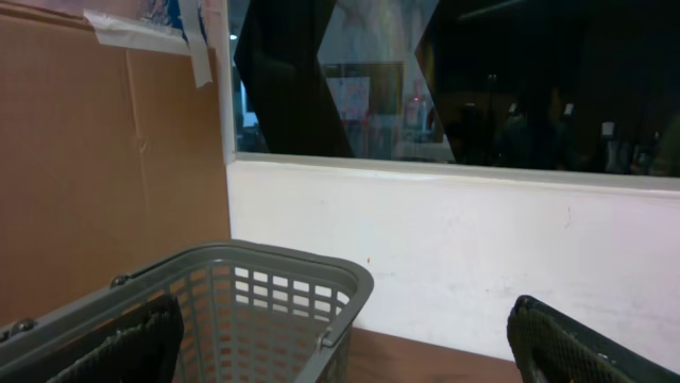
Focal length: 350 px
What left-right shift would put the TCP in line with the basket at (272, 299), in meters? 0.104m to the left
Tool tip moves 0.7m along its heading. Still short of the basket at (272, 299) afterwards? no
